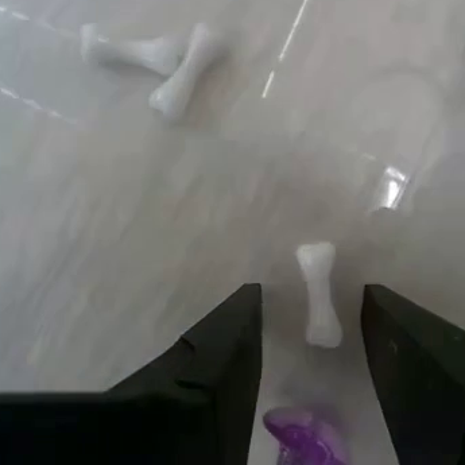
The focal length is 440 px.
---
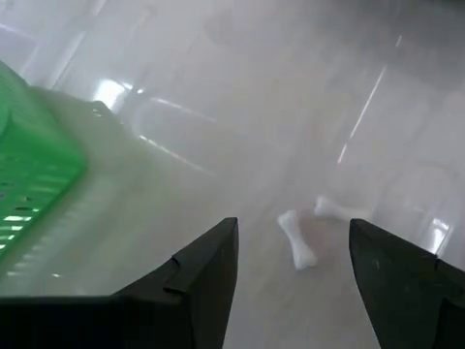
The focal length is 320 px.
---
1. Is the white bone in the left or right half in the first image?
Right.
